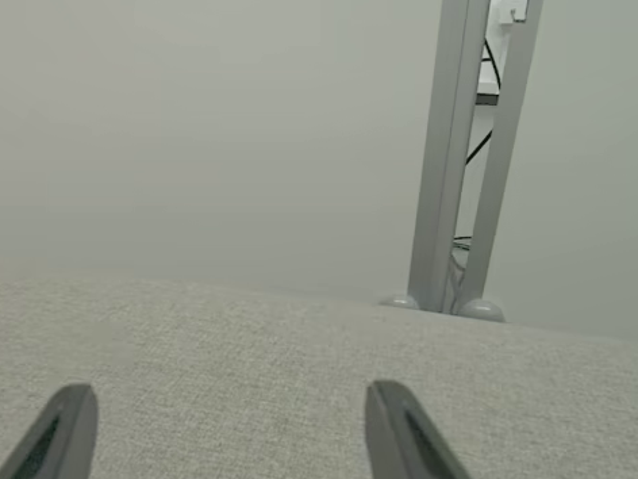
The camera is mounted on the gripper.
<question>how far away is the spot at (299,137) from the spot at (85,202)
Report lengths in centimeters.</question>
<answer>22.1 centimetres.</answer>
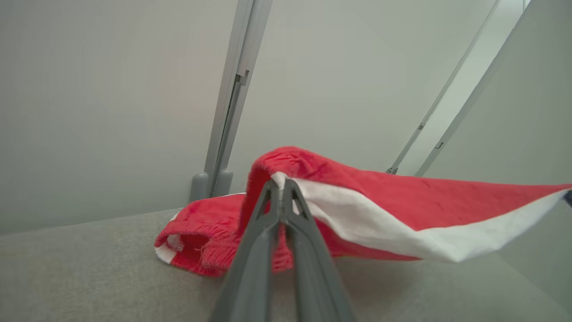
<question>how far away is the spot at (403,146) from the spot at (310,226)
Report lengths in centimeters.</question>
<answer>119.2 centimetres.</answer>
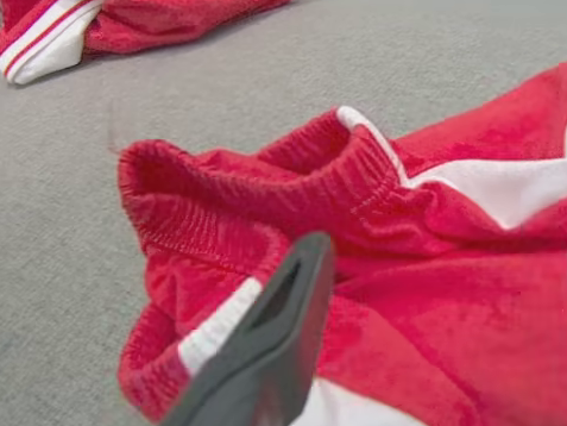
<question>how far away is the elastic waistband @ (244,195) from the spot at (196,260)
Report lengths in centimeters.</question>
<answer>2.5 centimetres.</answer>
